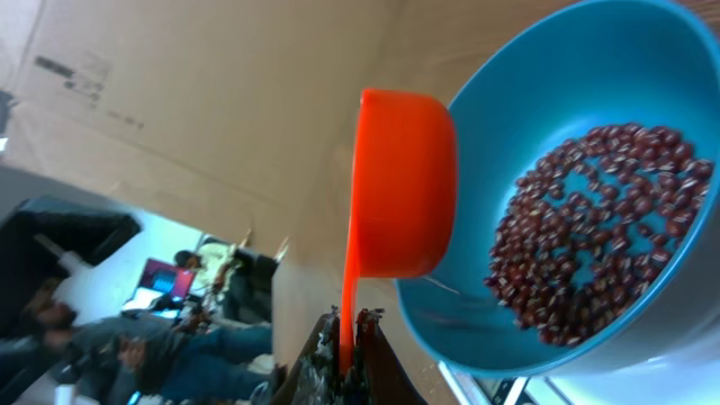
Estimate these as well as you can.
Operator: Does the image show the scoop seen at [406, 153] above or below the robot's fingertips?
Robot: above
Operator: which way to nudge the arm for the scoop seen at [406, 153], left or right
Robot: right
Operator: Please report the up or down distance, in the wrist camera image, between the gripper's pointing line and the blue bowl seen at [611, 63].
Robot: up: 5.9 cm
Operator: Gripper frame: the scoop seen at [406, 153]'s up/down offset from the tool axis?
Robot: up: 4.2 cm
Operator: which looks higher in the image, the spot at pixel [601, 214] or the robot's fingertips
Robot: the spot at pixel [601, 214]
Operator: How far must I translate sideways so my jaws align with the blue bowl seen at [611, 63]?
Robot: right: 11.8 cm
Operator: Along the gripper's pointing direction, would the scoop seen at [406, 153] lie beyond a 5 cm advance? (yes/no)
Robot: no
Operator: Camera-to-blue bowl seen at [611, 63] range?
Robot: 16.9 cm
